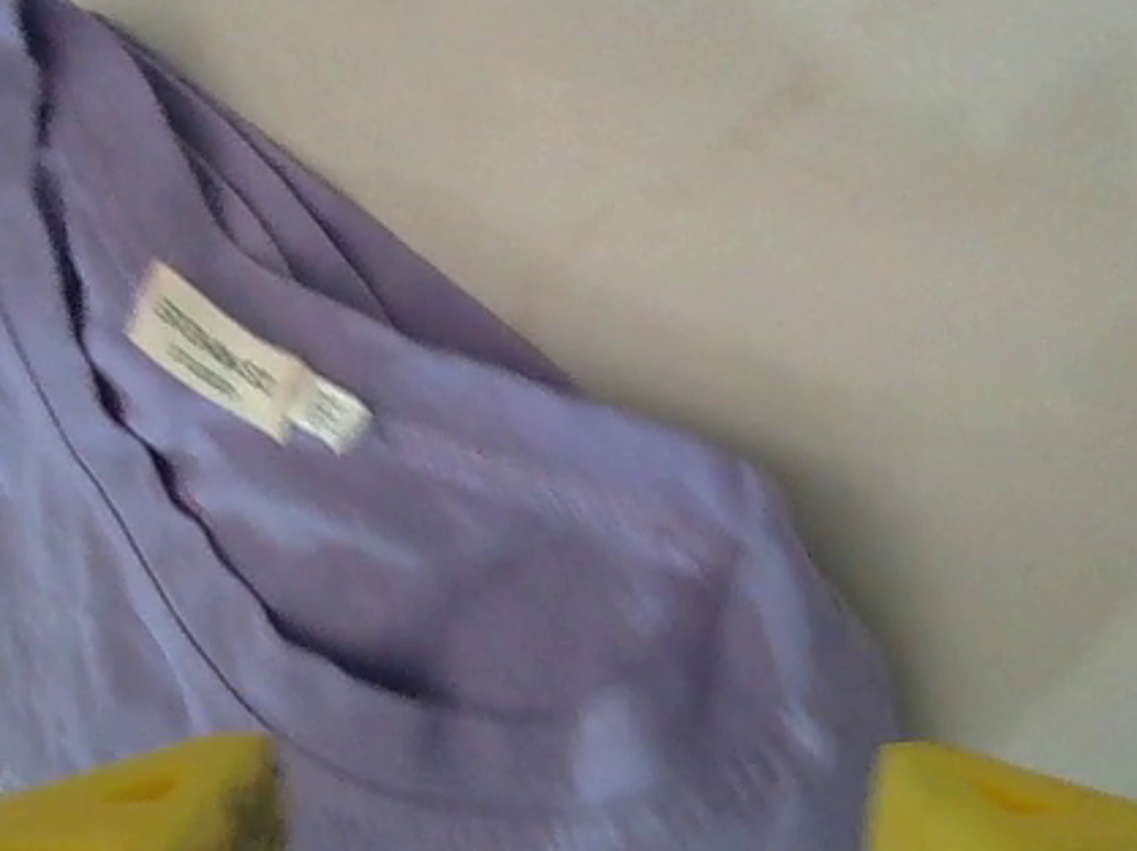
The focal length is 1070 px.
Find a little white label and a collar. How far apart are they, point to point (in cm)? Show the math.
Little white label: at (218, 357), depth ≈ 19.8 cm
Collar: at (354, 705), depth ≈ 19.1 cm
Gap across the image ≈ 6.8 cm
Depth gap = 19.8 - 19.1 = 0.7 cm
Straight-line distance = sqrt(gap across the image^2 + depth gap^2) = sqrt(6.8^2 + 0.7^2) = 6.8 cm
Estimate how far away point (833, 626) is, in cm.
16.2
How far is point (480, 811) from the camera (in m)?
0.186
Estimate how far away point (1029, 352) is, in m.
0.161
